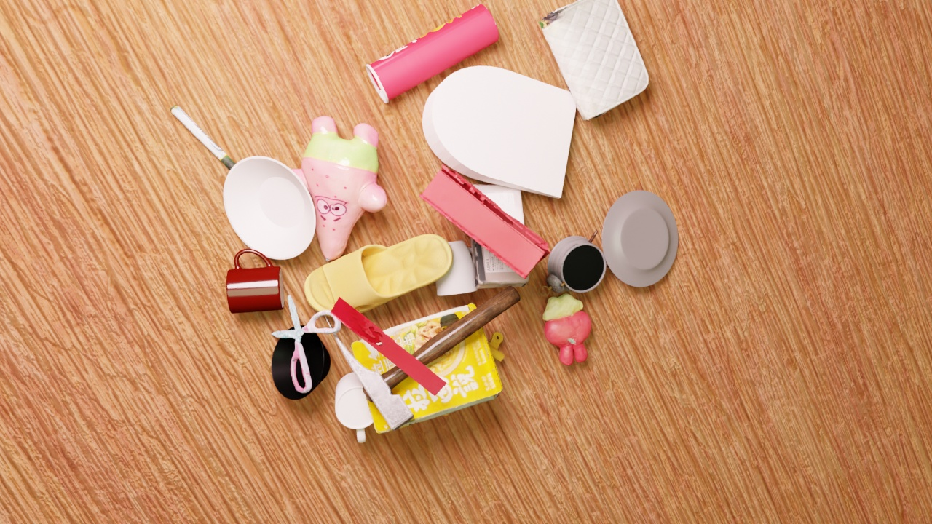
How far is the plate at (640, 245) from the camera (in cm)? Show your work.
Opposite edges: (639, 190), (639, 287)
Physical span across the line of sight: about 17.9 cm
Span in the image = 287 - 190 = 97 px
Focal length: about 670 px
Distance from the camera = focal length * physical span / span in the image = 670 * 17.9 / 97 = 123.6 cm
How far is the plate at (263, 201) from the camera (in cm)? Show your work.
Opposite edges: (271, 158), (271, 259)
Physical span across the line of sight: about 16.6 cm
Span in the image = 259 - 158 = 101 px
Distance from the camera = focal length * physical span / span in the image = 670 * 16.6 / 101 = 110.1 cm
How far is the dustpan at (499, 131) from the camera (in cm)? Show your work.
Opposite edges: (423, 110), (570, 144)
Physical span across the line of sight: about 26.3 cm
Span in the image = sqrt((570 - 423)^2 + (144 - 110)^2) = 151 px
Distance from the camera = focal length * physical span / span in the image = 670 * 26.3 / 151 = 116.7 cm
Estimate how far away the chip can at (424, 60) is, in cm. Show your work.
Opposite edges: (372, 85), (494, 18)
Physical span across the line of sight: about 23.2 cm
Span in the image = sqrt((494 - 372)^2 + (85 - 18)^2) = 139 px
Distance from the camera = focal length * physical span / span in the image = 670 * 23.2 / 139 = 111.8 cm
